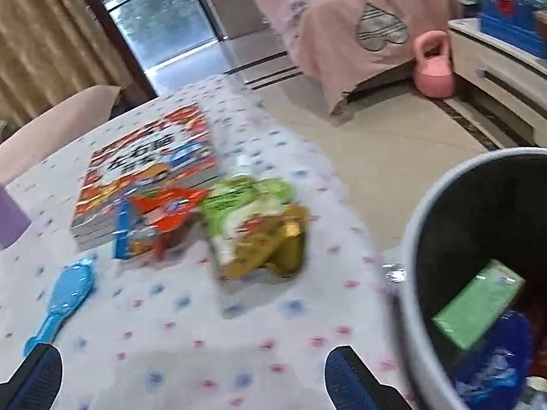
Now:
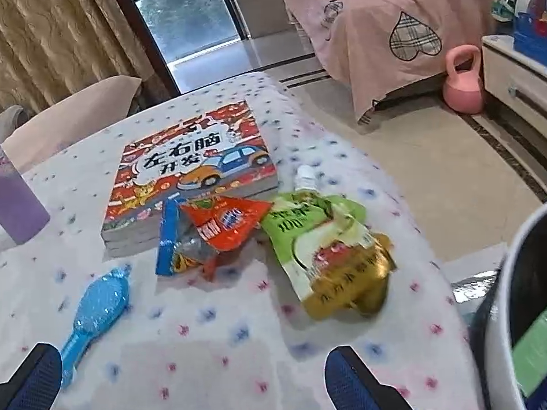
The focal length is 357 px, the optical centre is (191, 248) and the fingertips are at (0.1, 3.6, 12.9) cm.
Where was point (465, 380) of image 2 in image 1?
[379, 327]
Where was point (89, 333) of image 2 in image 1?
[61, 314]
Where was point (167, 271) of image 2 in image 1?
[123, 255]
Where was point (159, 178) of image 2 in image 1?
[120, 178]
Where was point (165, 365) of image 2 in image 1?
[123, 334]
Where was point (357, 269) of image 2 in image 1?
[269, 234]
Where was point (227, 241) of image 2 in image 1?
[171, 224]
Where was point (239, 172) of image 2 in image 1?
[185, 165]
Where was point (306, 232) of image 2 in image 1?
[235, 210]
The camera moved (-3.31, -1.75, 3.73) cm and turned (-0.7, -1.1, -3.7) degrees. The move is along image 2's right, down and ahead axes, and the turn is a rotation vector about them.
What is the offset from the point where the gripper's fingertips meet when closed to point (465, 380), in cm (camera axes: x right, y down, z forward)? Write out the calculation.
Same point in image 1: (379, 327)
Lens distortion: too large to triangulate
Depth ≈ 12.2 cm
Right of the camera ≈ 12.9 cm
Down from the camera ≈ 6.2 cm
Offset = (right, down, depth) - fingertips = (12.9, 6.2, 12.2) - (0.1, 3.6, 12.9) = (12.8, 2.6, -0.7) cm
Would the fingertips close on that exact spot? no
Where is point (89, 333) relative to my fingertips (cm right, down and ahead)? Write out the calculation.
Same point in image 1: (61, 314)
Lens distortion: small
Without the rotation = (61, 314) rotated by (0.7, 1.1, 3.7) degrees = (65, 301)
Disparity in y = 301 - 333 = -32 px
Pixels from centre = 301 - 248 = 53 px
Depth = (focal length · move down - pixels from centre · move ahead) / disparity = (357 · (-1.75) - 53 · 3.73) / (-32) = (-624.75 - 197.69) / (-32) = -822.44 / (-32) = 25.7 cm
Right of the camera ≈ -7.7 cm
Down from the camera ≈ 6.4 cm
Offset = (right, down, depth) - fingertips = (-7.7, 6.4, 25.7) - (0.1, 3.6, 12.9) = (-7.8, 2.8, 12.8) cm
Would the fingertips close on that exact spot? no
